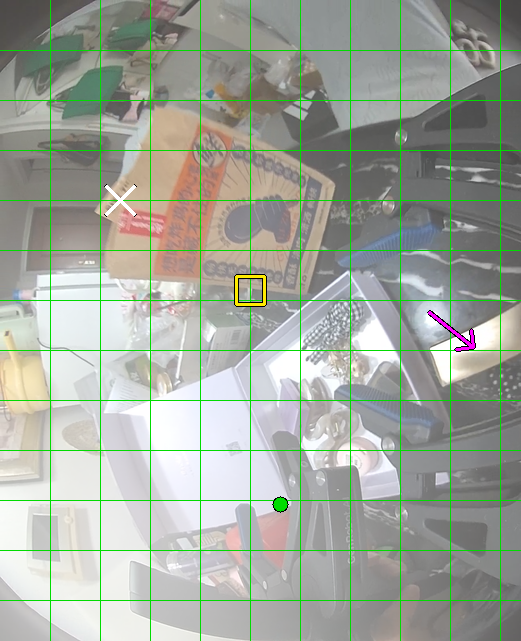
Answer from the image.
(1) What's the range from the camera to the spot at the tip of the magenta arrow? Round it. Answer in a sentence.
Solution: The range from the camera to the spot at the tip of the magenta arrow is 0.15 m.
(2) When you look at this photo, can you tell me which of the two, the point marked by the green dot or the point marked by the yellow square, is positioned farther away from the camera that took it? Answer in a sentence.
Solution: Of the point marked by the green dot and the point marked by the yellow square, the camera is farther from the point marked by the yellow square.
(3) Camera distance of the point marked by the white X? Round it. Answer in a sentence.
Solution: The point marked by the white X appears at a camera distance of 0.17 m.
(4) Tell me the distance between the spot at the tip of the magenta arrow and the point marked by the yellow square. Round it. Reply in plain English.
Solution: Straight-line distance, the spot at the tip of the magenta arrow to the point marked by the yellow square: 0.33 m.
